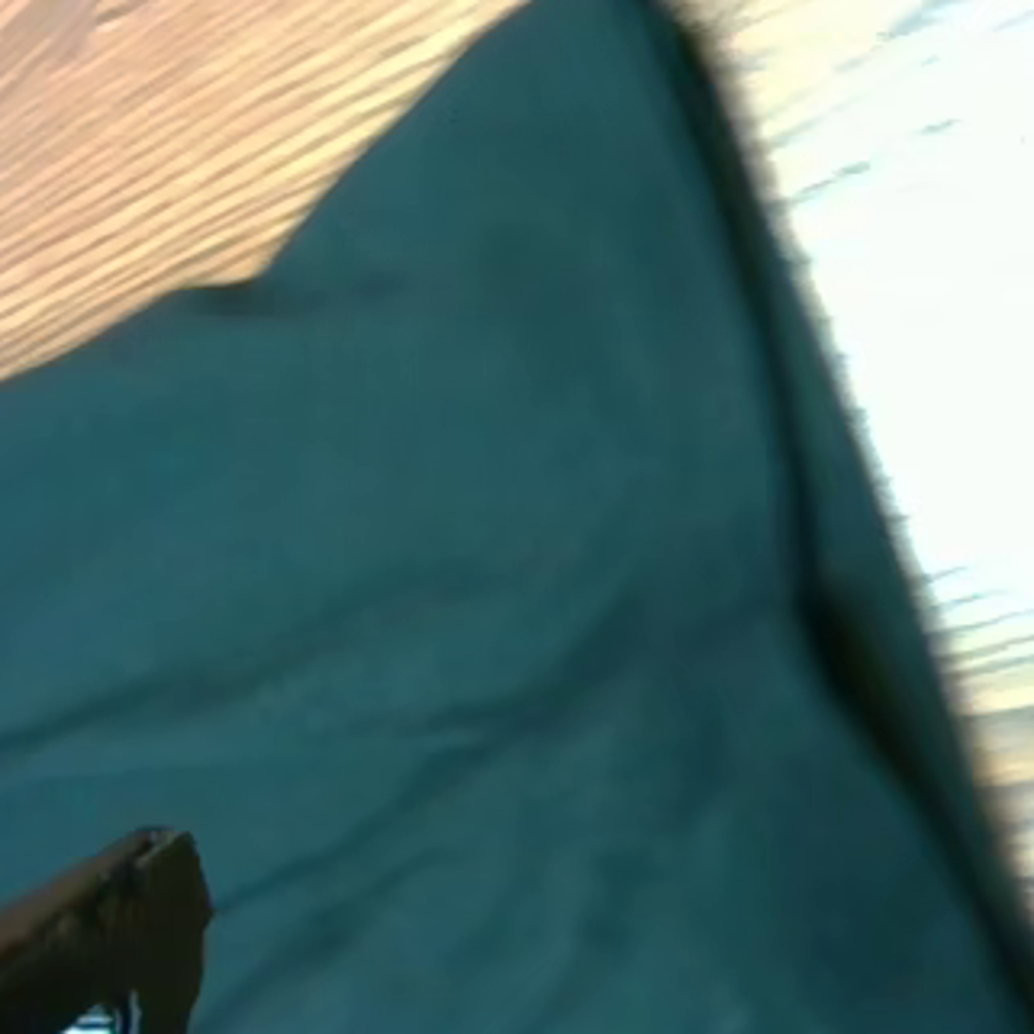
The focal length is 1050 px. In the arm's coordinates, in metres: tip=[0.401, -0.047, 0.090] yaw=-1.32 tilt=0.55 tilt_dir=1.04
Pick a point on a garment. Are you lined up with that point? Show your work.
Garment: at (381, 584)
Going straight down, the gripper lands at: (876, 676)
Offset right in the image ≈ -0.109 m
Offset up in the image ≈ 0.009 m
Image right, in the arm's axes = (cos(yaw), sin(yaw)) = (cos(-1.32), sin(-1.32)) = (0.248, -0.969)
Image up, in the arm's axes = (-sin(yaw), cos(yaw)) = (0.969, 0.248)
Move = offset right · image right + offset up · image up = -0.109 · (0.248, -0.969) + 0.009 · (0.969, 0.248) = (-0.018, 0.108) m
New position = tip + move = (0.401, -0.047) + (-0.018, 0.108) = (0.383, 0.061) m
Length of the move = √((-0.018)² + 0.108²) = 0.109 m
Lined up (within 0.02 m)? 0.109 ≥ 0.02, so no
